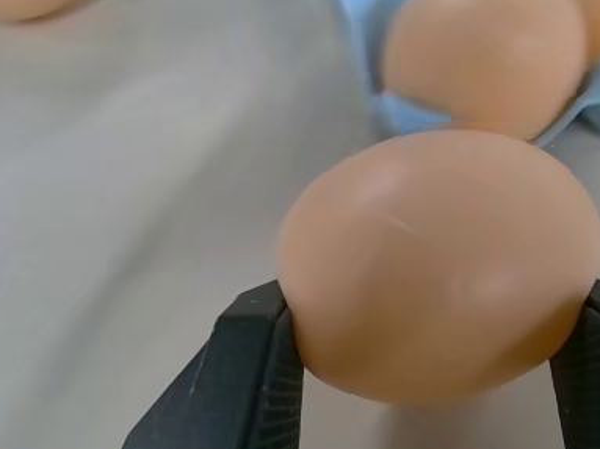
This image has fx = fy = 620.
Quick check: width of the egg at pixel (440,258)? It measures about 0.044 meters.
